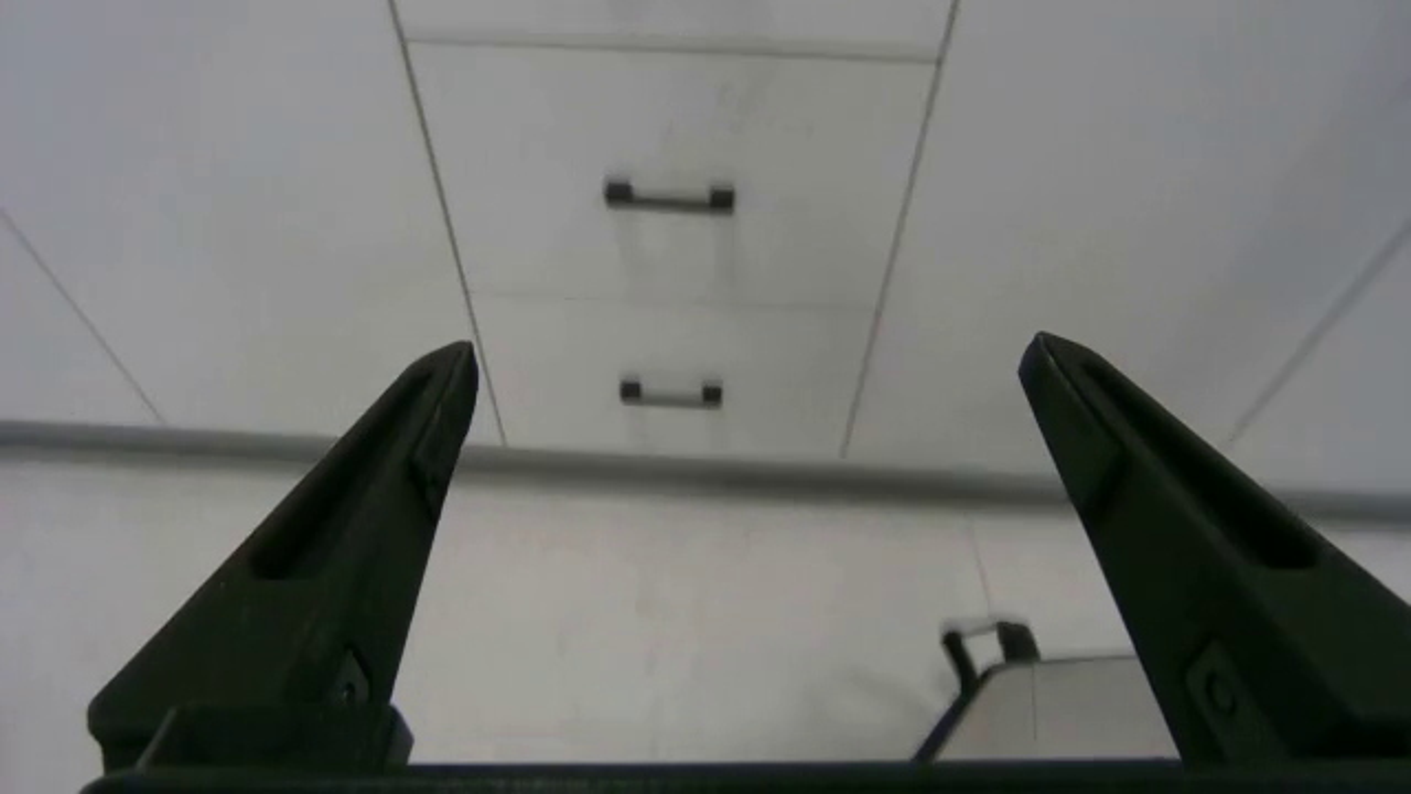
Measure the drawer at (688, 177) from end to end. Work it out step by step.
Real span ≈ 36.6 cm
Edges: (442, 170), (905, 185)
Span in pixels = √((905 - 442)² + (185 - 170)²) = 463 px
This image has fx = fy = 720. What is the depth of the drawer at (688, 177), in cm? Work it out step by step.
Distance = focal length · real span / span in pixels = 720 · 36.6 / 463 = 56.9 cm
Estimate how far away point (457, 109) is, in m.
0.535
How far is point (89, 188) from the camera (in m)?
0.603
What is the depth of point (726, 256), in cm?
61.1
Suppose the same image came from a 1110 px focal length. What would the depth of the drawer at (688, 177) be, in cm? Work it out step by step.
Distance = focal length · real span / span in pixels = 1110 · 36.6 / 463 = 87.7 cm
